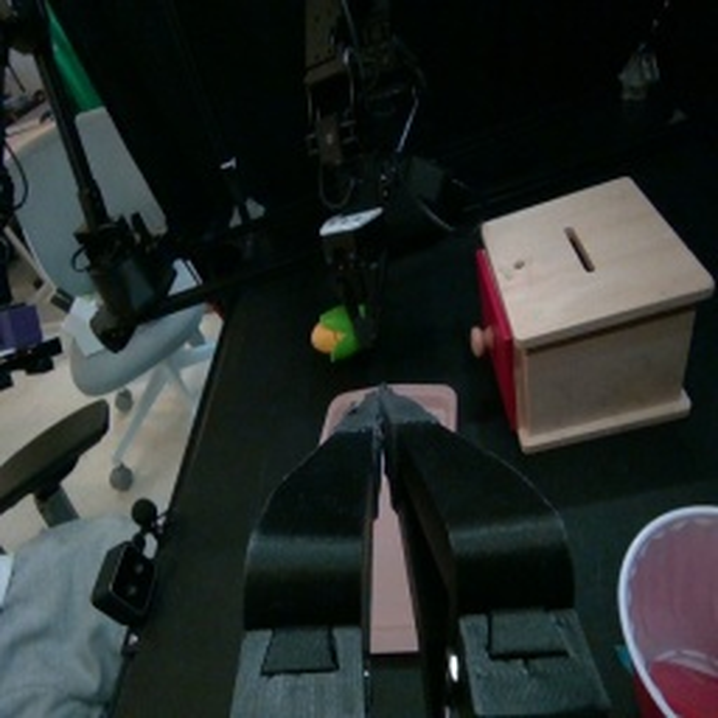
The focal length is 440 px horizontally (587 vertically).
Euclidean distance the spot at (377, 194) to the distant corn at pixel (337, 335) - 142 mm.
the distant corn at pixel (337, 335) camera distance - 552 mm.
the spot at (138, 351) rearward offset from the spot at (410, 663) - 946 mm.
the spot at (495, 576) depth from viewpoint - 57 mm.
the spot at (604, 102) z-depth - 819 mm.
the spot at (604, 102) → the spot at (410, 663) length - 829 mm.
viewer distance to the spot at (649, 63) - 779 mm.
